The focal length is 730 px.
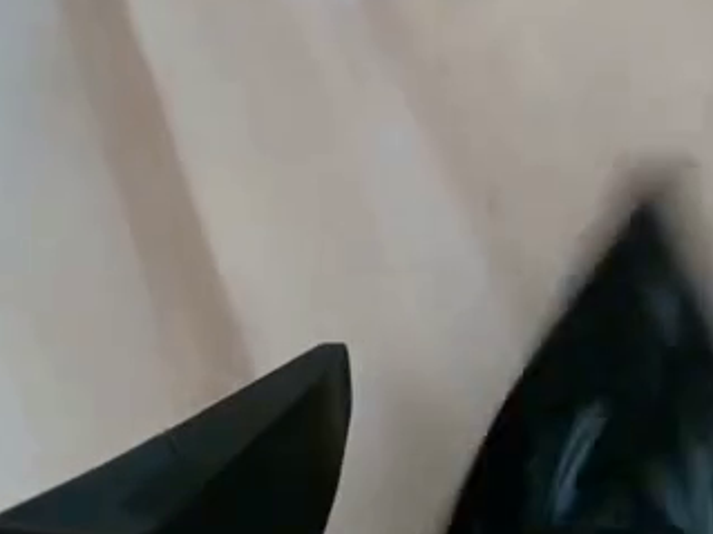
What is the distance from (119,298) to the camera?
0.154 meters

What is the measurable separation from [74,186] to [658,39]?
0.123 metres

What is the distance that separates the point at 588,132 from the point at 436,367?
0.168ft

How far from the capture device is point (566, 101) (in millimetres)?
132

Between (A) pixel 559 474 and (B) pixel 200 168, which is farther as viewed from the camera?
(B) pixel 200 168

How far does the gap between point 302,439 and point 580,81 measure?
0.279 feet

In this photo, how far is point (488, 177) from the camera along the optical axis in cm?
13.3

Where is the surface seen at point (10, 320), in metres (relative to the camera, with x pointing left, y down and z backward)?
(0.069, 0.011, -0.162)

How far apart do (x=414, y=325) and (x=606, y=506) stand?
0.045 meters

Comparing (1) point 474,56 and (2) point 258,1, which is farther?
(2) point 258,1

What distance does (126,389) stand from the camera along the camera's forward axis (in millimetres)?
148

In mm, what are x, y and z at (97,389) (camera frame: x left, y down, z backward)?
(48, 24, -151)

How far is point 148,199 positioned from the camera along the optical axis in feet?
0.517

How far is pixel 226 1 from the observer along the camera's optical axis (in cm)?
16.4

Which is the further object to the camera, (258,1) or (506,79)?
(258,1)

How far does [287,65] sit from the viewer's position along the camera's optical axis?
0.155m

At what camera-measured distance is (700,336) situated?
0.113 meters
